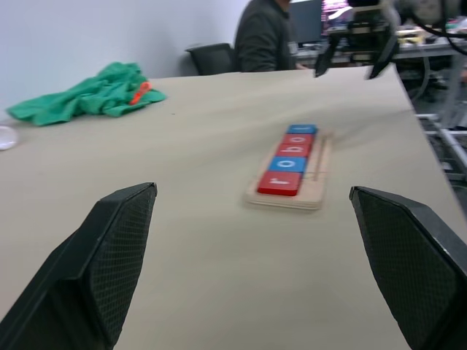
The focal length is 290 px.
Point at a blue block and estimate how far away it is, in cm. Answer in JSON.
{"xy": [290, 164], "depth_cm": 24.2}
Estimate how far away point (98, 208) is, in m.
0.072
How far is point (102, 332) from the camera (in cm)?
6.3
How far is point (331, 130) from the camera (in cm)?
31.3
